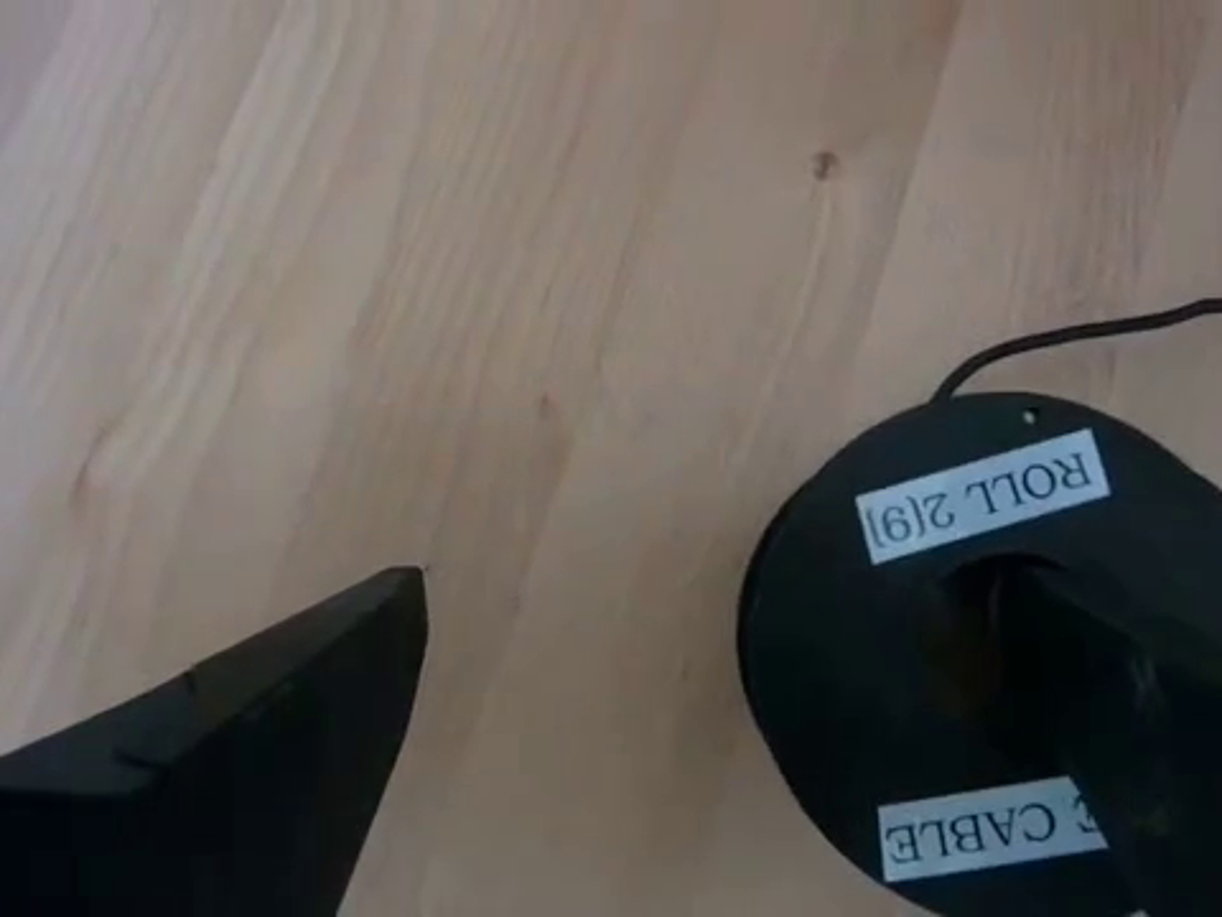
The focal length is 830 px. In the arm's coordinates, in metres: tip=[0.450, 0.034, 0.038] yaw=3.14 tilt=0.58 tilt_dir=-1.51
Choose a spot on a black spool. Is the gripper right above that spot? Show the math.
Black spool: pixel (846, 658)
Going straight down, the gripper lands at: (715, 620)
Offset right in the picture ≈ 0.016 m
Offset up in the picture ≈ -0.006 m
Picture right, in the arm's axes = (cos(yaw), sin(yaw)) = (cos(3.14), sin(3.14)) = (-1.000, 0.002)
Picture up, in the arm's axes = (-sin(yaw), cos(yaw)) = (-0.002, -1.000)
Move = offset right × picture right + offset up × picture up = 0.016 × (-1.000, 0.002) + (-0.006) × (-0.002, -1.000) = (-0.016, 0.006) m
New position = tip + move = (0.450, 0.034) + (-0.016, 0.006) = (0.434, 0.040) m
Length of the move = √((-0.016)² + 0.006²) = 0.017 m
Lined up (within 0.02 m)? 0.017 < 0.02, so yes
